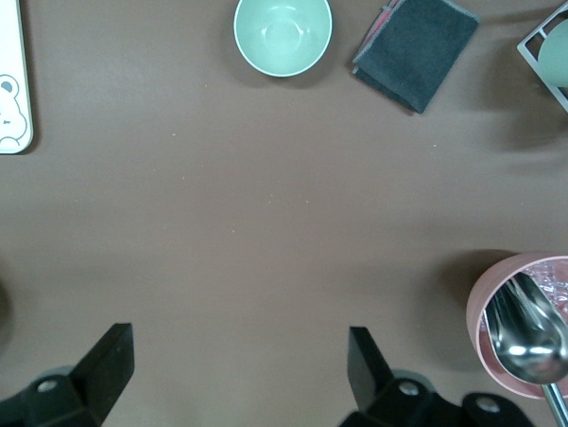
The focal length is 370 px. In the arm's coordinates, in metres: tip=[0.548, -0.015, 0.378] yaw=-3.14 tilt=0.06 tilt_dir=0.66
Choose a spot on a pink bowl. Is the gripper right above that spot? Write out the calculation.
Pink bowl: at (526, 263)
Going straight down, the gripper lands at: (270, 202)
Gap right in the image ≈ 0.319 m
Gap up in the image ≈ -0.064 m
Image right, in the arm's axes = (cos(yaw), sin(yaw)) = (cos(-3.14), sin(-3.14)) = (-1.000, -0.002)
Image up, in the arm's axes = (-sin(yaw), cos(yaw)) = (0.002, -1.000)
Move = gap right · image right + gap up · image up = 0.319 · (-1.000, -0.002) + (-0.064) · (0.002, -1.000) = (-0.319, 0.063) m
New position = tip + move = (0.548, -0.015) + (-0.319, 0.063) = (0.229, 0.048) m
Distance to move = √((-0.319)² + 0.063²) = 0.325 m
Lined up (within 0.02 m)? 0.325 ≥ 0.02, so no
